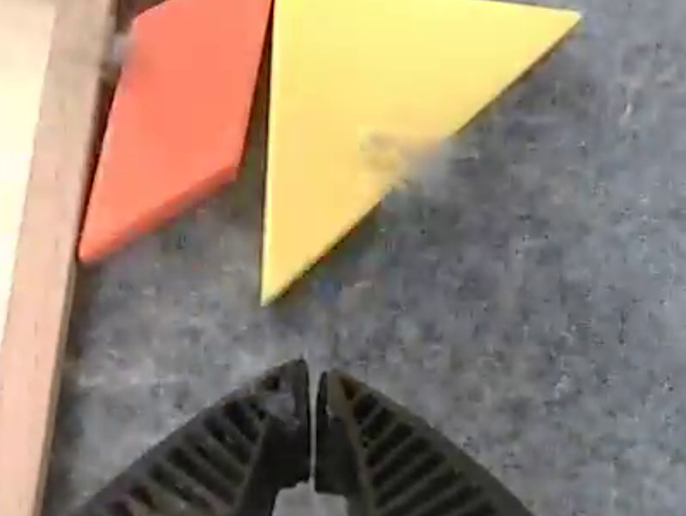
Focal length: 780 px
**Question:** If I'm looking through this camera, how far away is the yellow triangle located at (358, 109)? No need to be exact.
**Answer:** 6 inches

**Question:** If I'm looking through this camera, how far away is the orange parallelogram located at (177, 100)? No need to be exact.
**Answer:** 6 inches

**Question:** If I'm looking through this camera, how far away is the spot at (38, 104)? No need to be exact.
**Answer:** 6 inches

